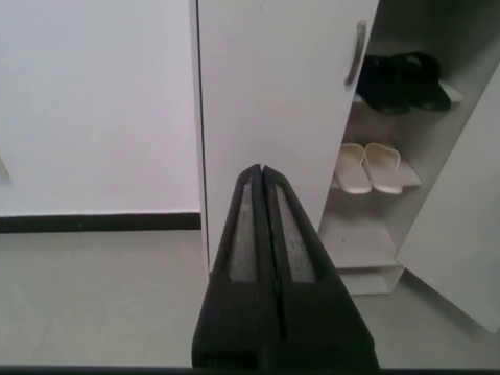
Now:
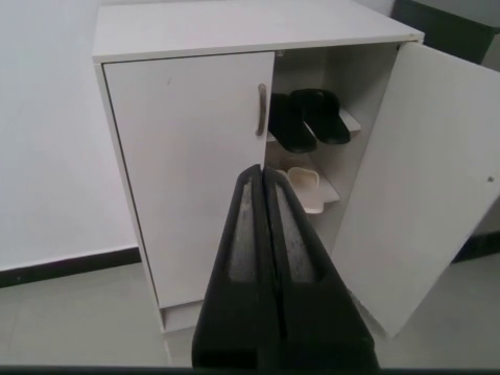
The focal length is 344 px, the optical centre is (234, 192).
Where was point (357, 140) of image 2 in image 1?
[457, 113]
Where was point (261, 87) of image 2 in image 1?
[361, 25]
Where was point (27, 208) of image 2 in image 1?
[98, 155]
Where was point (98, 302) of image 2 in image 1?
[150, 260]
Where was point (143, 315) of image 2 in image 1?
[191, 281]
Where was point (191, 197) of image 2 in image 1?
[265, 148]
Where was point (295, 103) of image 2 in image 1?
[389, 67]
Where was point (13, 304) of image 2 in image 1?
[72, 249]
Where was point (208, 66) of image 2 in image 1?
out of view
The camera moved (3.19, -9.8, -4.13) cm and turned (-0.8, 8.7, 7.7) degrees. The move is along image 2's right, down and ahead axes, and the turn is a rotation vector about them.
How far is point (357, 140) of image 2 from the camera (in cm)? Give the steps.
Match in image 1: (457, 113)
Lens distortion: small
With the camera's turn undone = (457, 113) rotated by (0.8, -8.7, -7.7) degrees = (378, 91)
Parallax in y = 91 - 140 = -49 px
Pixels from centre = 91 - 192 = -101 px
Depth = (focal length * move down - pixels from centre * move ahead) / parallax = (344 * (-9.8) - (-101) * (-4.13)) / (-49) = (-3371.2 - 417.13) / (-49) = -3788.33 / (-49) = 77.3 cm
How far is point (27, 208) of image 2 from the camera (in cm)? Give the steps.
Match in image 1: (98, 155)
Lens distortion: small
With the camera's turn undone = (98, 155) rotated by (0.8, -8.7, -7.7) degrees = (29, 171)
Parallax in y = 171 - 208 = -37 px
Pixels from centre = 171 - 192 = -21 px
Depth = (focal length * move down - pixels from centre * move ahead) / parallax = (344 * (-9.8) - (-21) * (-4.13)) / (-37) = (-3371.2 - 86.73) / (-37) = -3457.93 / (-37) = 93.5 cm
